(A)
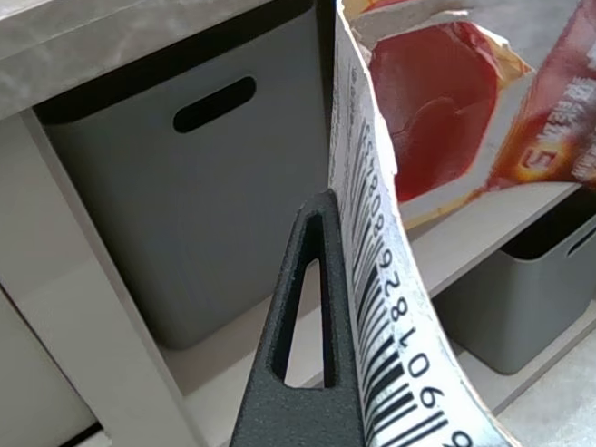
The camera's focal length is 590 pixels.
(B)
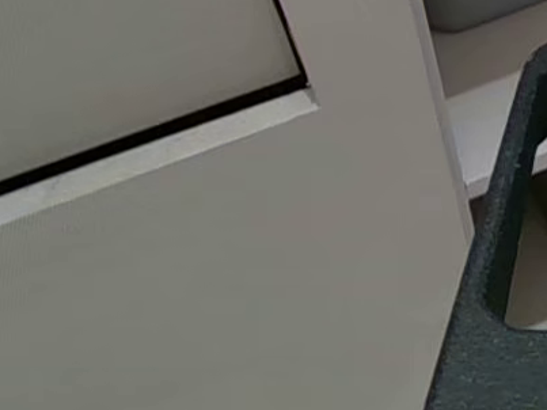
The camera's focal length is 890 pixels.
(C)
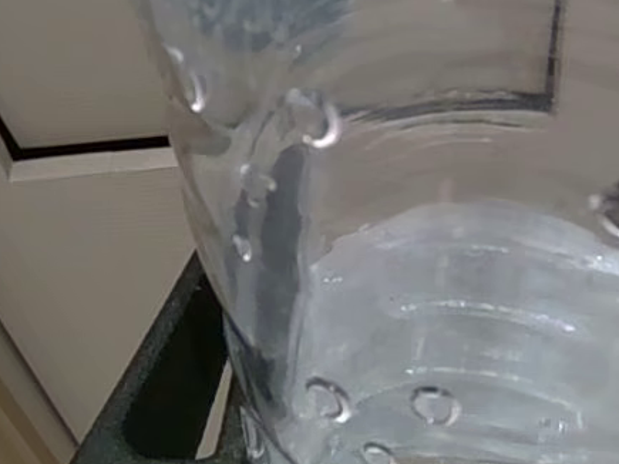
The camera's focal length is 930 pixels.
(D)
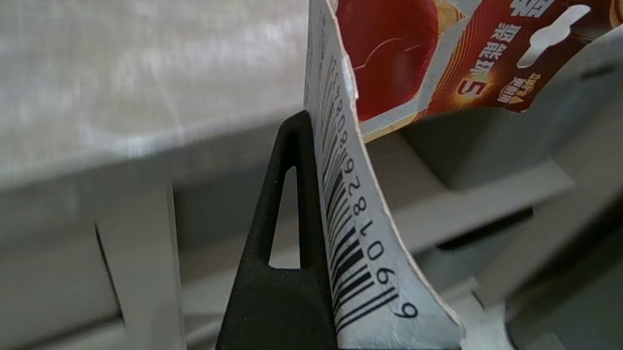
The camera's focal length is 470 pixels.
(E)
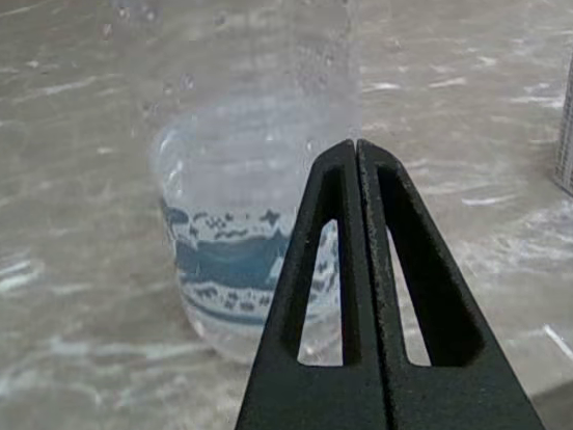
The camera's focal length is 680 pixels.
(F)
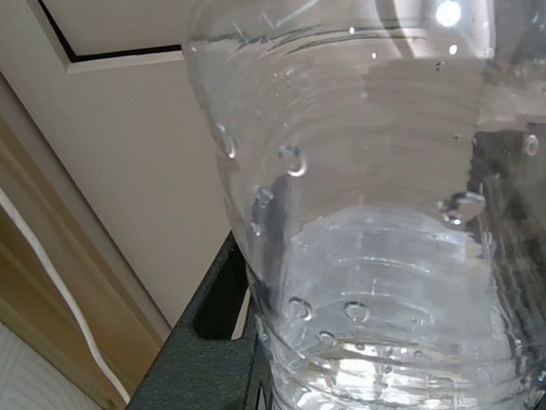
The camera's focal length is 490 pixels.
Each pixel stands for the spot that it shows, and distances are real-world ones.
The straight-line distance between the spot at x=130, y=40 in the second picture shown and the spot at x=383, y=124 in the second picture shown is twelve centimetres.
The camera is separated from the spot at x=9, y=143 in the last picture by forty-five centimetres.
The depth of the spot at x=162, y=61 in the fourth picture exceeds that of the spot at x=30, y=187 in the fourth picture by five centimetres.
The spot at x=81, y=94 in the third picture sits fifty-one centimetres from the camera.
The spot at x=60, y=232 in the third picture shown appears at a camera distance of fifty-eight centimetres.
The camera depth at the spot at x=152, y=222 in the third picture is fifty-seven centimetres.
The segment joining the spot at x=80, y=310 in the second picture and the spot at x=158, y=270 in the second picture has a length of four centimetres.
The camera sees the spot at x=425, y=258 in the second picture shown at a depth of fifty-two centimetres.
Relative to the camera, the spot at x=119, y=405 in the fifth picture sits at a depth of twenty-four centimetres.
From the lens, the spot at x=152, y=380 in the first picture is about forty-three centimetres away.
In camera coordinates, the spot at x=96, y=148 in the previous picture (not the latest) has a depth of thirty-nine centimetres.
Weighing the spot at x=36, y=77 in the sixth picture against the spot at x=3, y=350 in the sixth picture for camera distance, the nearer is the spot at x=36, y=77 in the sixth picture.
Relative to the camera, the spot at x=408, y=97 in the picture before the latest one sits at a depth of thirty-nine centimetres.
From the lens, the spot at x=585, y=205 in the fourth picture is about eighty-nine centimetres away.
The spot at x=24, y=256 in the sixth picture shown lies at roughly fifty-five centimetres from the camera.
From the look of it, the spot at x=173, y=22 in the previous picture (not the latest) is seventeen centimetres from the camera.
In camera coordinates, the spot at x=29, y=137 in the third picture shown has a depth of fifty-four centimetres.
